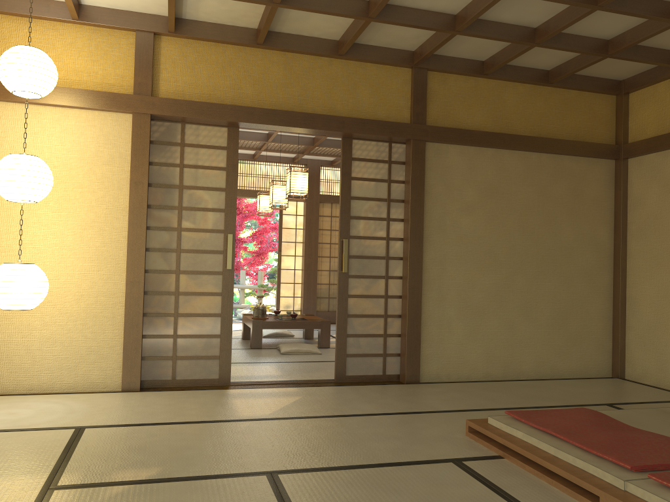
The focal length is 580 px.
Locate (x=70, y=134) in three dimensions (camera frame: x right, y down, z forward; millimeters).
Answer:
(-2077, -914, 4565)

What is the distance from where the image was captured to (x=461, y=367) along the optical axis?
5.46 m

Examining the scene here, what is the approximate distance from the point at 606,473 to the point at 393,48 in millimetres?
3947

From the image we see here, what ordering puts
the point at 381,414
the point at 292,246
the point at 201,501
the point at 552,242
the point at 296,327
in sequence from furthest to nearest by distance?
the point at 292,246 > the point at 296,327 > the point at 552,242 > the point at 381,414 > the point at 201,501

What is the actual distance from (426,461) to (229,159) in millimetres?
3049

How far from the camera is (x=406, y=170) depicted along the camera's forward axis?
5403mm

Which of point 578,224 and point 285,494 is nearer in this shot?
point 285,494

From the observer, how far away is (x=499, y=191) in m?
5.61

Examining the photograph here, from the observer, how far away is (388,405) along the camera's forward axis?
436 cm

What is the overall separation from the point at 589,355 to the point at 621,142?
2.18 metres

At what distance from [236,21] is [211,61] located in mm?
388

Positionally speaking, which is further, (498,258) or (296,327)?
(296,327)

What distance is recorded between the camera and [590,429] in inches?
124

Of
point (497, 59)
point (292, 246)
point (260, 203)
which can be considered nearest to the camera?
point (497, 59)

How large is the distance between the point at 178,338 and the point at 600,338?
4145 mm

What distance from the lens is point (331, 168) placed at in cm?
1072

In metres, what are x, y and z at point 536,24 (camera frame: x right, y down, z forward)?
(1.62, -1.83, 4.67)

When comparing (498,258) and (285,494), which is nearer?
(285,494)

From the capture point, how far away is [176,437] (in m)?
3.40

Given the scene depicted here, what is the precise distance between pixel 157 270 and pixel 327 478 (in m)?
2.67

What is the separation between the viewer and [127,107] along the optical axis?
4.62 m

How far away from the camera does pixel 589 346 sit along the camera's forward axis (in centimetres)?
586

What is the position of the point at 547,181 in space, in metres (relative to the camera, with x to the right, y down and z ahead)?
(2.11, -0.69, 5.76)
